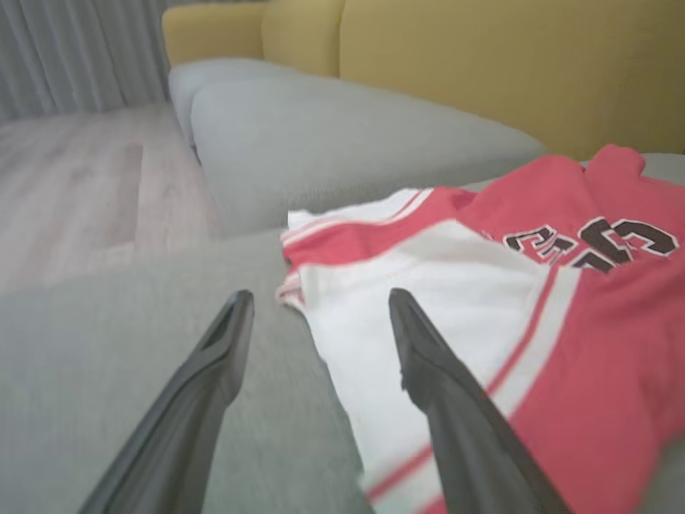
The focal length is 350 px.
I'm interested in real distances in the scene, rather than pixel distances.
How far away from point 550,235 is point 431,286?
0.117 m

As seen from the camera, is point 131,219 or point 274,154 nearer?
point 274,154

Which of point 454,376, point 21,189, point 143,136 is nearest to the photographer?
point 454,376

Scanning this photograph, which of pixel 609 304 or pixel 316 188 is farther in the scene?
pixel 316 188

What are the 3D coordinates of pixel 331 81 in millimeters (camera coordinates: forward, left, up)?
(1118, 36, 554)

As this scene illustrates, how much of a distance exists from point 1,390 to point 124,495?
17.4cm

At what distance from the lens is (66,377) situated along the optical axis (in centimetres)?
15.9

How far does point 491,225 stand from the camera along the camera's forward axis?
27.3 centimetres

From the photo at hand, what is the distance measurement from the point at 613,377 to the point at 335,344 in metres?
0.113

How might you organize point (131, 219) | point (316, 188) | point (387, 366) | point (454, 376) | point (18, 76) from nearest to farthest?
point (454, 376) < point (387, 366) < point (316, 188) < point (131, 219) < point (18, 76)

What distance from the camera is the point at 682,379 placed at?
13.8 centimetres

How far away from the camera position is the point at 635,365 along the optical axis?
13.8cm

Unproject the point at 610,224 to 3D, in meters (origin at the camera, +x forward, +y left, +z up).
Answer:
(0.265, -0.197, 0.024)

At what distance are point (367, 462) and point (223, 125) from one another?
797mm

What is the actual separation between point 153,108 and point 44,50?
87.6 centimetres

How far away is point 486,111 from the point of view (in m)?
0.809

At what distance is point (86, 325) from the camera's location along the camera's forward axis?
19.3 centimetres

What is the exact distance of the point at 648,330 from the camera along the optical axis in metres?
0.156

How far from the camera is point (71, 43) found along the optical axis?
97.23 inches

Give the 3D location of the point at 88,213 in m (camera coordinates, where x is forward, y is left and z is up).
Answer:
(1.148, 0.886, 0.153)

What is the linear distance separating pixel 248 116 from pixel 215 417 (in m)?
0.784

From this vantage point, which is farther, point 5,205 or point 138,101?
point 138,101

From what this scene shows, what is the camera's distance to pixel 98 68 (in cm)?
261.1
